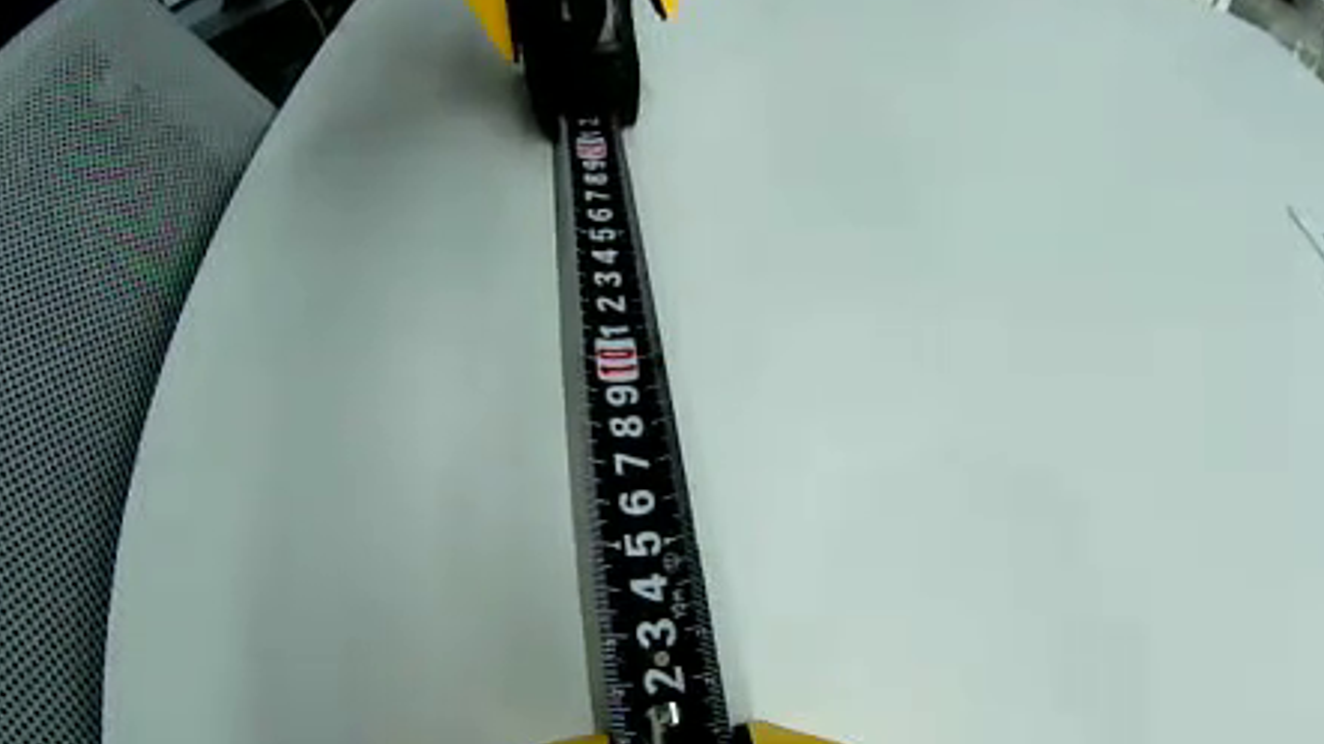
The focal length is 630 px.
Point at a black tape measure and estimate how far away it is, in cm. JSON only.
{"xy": [667, 721], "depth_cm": 11.5}
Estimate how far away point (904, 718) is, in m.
0.123
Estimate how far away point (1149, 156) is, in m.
0.222
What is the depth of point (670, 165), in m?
0.212
